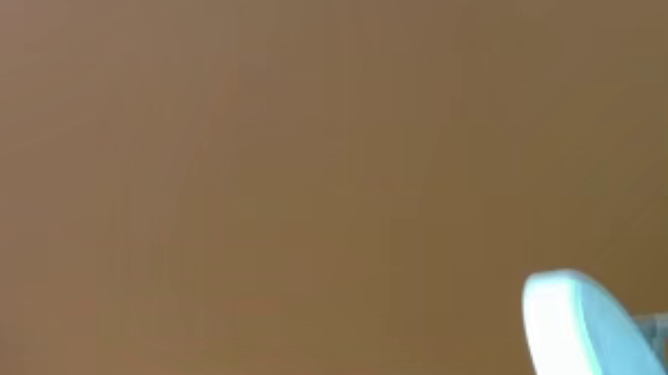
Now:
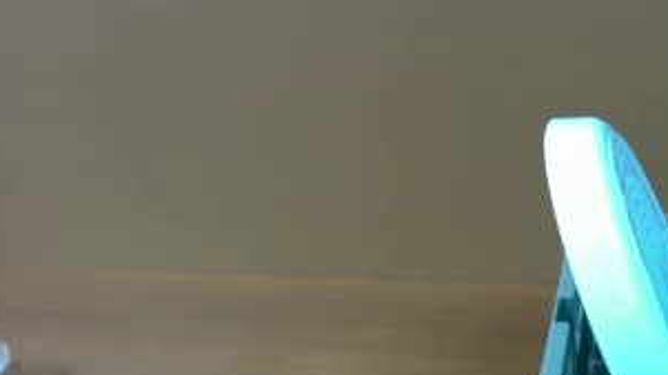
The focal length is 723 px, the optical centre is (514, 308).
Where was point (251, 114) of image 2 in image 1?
[258, 265]
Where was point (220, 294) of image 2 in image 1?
out of view
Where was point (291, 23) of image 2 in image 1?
[286, 183]
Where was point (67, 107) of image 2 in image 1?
[90, 279]
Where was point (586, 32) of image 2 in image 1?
[552, 159]
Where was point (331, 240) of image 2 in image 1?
[344, 369]
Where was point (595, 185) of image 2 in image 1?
[572, 349]
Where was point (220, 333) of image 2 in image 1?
out of view
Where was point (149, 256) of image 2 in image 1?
out of view
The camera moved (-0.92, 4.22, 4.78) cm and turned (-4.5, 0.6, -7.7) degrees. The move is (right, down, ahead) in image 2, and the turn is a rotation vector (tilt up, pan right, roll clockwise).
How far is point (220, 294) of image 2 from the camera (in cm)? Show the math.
In image 1: out of view, so can't triangulate
Estimated depth ≈ 65.3 cm
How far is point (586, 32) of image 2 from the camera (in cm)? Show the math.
In image 1: (552, 159)
Lens distortion: small
With the camera's turn undone = (552, 159) rotated by (4.5, -0.6, 7.7) degrees = (569, 105)
Shift in y = 105 − 32 = 73 px
Pixels from centre = 105 − 308 = -203 px
Depth = (focal length × move down − pixels from centre × move ahead) / shift = (723 × 4.22 − (-203) × 4.78) / 73 = (3051.06 − (-970.34)) / 73 = 4021.4 / 73 = 55.1 cm
